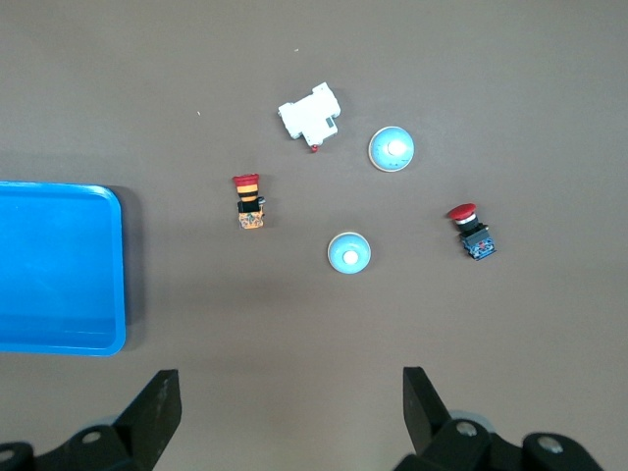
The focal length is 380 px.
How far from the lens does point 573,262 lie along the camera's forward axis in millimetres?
572

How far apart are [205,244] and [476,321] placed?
0.437m

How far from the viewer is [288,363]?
0.610m

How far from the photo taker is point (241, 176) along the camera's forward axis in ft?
1.782

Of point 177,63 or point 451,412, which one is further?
point 451,412

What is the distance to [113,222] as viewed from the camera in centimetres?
54.8

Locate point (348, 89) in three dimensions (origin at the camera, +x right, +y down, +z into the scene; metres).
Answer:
(0.047, -0.211, 0.542)

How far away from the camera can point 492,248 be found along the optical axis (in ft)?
1.783

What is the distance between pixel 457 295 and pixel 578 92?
33.7 centimetres

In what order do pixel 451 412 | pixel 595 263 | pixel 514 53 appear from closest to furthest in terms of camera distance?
pixel 514 53 → pixel 595 263 → pixel 451 412

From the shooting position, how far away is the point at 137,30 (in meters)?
0.536

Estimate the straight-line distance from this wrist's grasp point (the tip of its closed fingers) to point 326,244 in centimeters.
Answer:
41.8

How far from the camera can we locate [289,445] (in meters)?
0.633

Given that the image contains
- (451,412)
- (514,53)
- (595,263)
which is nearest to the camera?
(514,53)

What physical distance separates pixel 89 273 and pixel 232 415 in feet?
1.064

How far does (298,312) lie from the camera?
59.6 centimetres

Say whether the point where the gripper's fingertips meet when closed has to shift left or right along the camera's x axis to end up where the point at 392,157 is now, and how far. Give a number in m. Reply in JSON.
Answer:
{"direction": "right", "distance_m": 0.116}

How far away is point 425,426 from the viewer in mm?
118

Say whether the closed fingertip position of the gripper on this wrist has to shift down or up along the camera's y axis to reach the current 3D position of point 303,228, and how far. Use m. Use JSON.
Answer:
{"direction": "up", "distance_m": 0.073}

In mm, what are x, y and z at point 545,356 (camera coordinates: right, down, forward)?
(363, 190, 597)

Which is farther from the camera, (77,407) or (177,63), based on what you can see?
(77,407)

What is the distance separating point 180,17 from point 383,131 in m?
0.330

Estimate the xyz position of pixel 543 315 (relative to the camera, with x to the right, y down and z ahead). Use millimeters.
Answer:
(353, 122, 586)

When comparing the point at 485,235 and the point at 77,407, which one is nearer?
the point at 485,235

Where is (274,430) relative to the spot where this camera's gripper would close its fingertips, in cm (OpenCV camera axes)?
(-5.9, 26.2, 46.5)

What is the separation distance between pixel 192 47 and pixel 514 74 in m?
0.459

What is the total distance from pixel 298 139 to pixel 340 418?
451 mm
